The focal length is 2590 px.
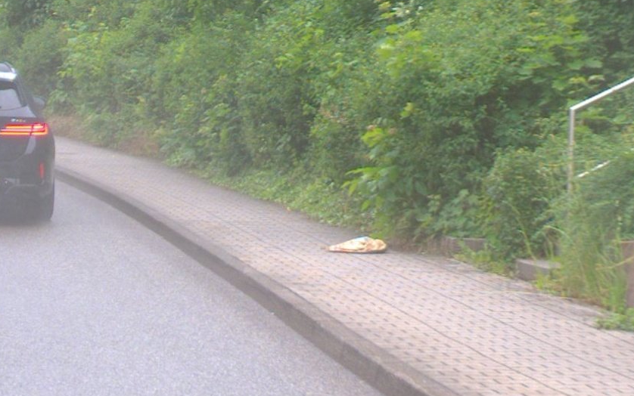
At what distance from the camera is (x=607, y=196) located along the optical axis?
16.6 metres

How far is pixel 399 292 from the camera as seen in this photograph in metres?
16.4

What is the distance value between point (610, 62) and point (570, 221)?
3.98 m

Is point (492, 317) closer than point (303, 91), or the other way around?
point (492, 317)

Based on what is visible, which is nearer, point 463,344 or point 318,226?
point 463,344

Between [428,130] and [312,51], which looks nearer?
[428,130]

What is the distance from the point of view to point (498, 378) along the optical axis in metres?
12.0

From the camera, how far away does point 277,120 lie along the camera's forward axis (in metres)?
28.2

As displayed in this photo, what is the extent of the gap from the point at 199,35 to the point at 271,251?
15.7 meters

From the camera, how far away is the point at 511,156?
67.3 feet

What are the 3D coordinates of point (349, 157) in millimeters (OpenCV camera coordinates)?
(314, -388, 24844)

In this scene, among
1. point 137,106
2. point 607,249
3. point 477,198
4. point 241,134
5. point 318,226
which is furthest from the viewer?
point 137,106

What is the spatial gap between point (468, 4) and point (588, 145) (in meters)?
6.63

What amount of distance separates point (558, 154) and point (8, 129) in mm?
6574

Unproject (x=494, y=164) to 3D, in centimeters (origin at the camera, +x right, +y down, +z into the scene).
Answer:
(139, -26, 2035)

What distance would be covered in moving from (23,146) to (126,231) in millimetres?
1228

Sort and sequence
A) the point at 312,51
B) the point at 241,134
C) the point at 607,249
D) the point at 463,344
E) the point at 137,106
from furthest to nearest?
1. the point at 137,106
2. the point at 241,134
3. the point at 312,51
4. the point at 607,249
5. the point at 463,344

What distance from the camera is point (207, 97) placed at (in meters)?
32.3

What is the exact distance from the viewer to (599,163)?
1850 centimetres

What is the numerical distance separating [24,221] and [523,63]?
5.30 m

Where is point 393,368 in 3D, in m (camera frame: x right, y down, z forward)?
(0.37, 0.83, 12.72)

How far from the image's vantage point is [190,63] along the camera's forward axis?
34.6 m

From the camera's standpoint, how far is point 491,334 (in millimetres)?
14114
